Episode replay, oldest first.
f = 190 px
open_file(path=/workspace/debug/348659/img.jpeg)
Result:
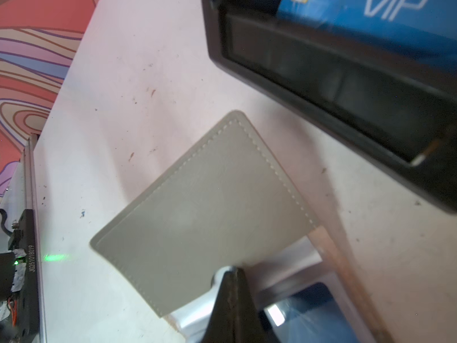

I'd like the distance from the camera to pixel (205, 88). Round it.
6 inches
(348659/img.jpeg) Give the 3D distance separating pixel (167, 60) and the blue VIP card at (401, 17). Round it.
7 inches
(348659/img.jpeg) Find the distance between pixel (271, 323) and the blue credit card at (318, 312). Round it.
1 inch
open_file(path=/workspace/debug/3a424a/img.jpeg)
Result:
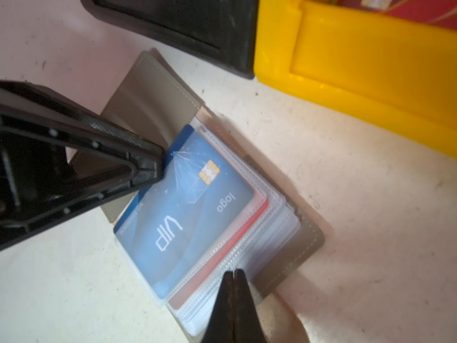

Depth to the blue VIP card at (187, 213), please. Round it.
4 inches
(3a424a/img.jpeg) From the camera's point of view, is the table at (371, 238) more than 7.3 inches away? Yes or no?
no
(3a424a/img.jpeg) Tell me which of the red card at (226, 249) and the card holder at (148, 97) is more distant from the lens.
the card holder
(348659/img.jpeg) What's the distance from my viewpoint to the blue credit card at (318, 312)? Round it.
3 inches
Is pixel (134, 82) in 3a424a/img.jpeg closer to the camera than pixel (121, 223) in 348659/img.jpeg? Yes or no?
no
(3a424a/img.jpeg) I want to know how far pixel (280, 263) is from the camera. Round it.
4 inches
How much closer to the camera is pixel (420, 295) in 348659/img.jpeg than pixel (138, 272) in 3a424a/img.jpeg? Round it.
2 inches
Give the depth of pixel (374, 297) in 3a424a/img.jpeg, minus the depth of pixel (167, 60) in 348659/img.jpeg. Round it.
-4 inches
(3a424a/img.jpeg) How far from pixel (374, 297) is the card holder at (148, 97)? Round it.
7 inches
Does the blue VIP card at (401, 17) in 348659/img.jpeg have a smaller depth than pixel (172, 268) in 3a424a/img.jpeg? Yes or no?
yes
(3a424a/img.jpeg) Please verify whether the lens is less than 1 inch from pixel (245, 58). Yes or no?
no
